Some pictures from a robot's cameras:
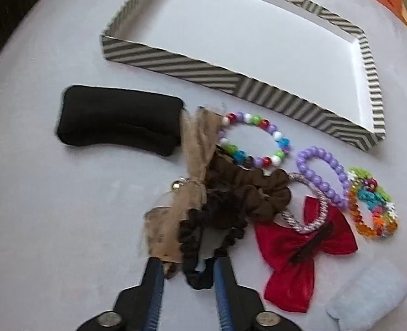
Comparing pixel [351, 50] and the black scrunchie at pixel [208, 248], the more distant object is pixel [351, 50].
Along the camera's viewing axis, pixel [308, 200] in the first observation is 9.7 inches out.
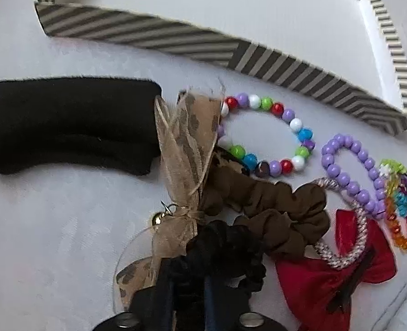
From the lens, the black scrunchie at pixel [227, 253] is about 4.5 inches away.
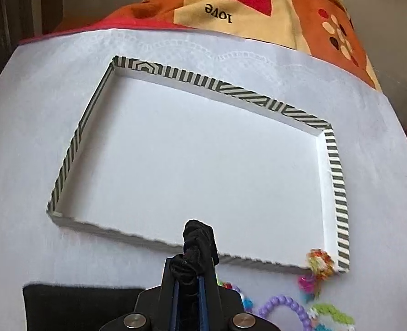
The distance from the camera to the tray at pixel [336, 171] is 14.3 inches.
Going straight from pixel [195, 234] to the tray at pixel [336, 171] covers 12.1 inches.
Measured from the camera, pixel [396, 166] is 19.7 inches away.
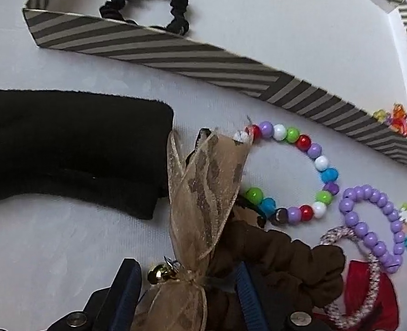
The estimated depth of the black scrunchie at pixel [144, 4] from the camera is 6.7 inches.
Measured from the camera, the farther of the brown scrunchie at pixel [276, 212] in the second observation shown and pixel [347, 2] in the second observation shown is pixel [347, 2] in the second observation shown.
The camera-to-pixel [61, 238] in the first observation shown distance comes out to 7.5 inches.
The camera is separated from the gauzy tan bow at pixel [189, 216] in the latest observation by 4.1 inches.
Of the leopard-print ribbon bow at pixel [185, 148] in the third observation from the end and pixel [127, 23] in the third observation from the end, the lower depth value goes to the leopard-print ribbon bow at pixel [185, 148] in the third observation from the end.
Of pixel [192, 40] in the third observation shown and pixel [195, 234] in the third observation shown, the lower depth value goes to pixel [195, 234] in the third observation shown.
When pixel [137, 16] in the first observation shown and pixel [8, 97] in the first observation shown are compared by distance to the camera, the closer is pixel [8, 97] in the first observation shown.
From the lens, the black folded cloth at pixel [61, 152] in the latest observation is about 4.2 inches away.
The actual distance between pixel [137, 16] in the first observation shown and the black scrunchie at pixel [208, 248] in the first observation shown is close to 11.5 inches.
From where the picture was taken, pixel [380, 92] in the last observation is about 8.4 inches away.
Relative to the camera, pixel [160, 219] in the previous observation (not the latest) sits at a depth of 11.2 inches.
